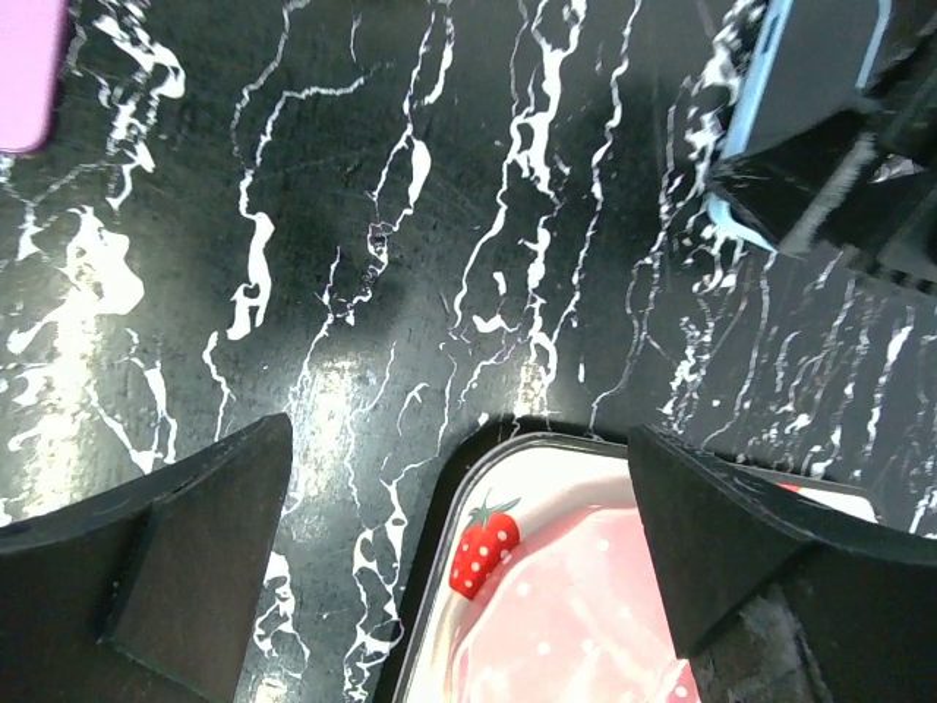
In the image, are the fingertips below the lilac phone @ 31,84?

yes

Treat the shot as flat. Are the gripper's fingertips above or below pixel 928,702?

above

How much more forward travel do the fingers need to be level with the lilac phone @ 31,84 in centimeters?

10.5

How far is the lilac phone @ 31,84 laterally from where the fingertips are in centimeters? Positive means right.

-14.3

